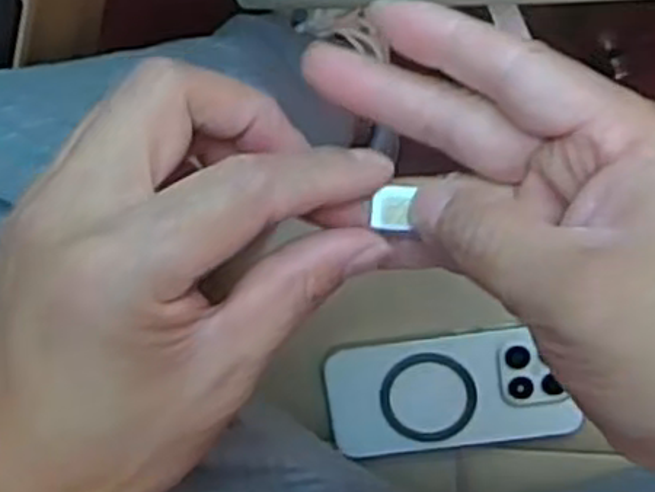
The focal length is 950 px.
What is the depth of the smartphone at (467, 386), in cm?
56.1
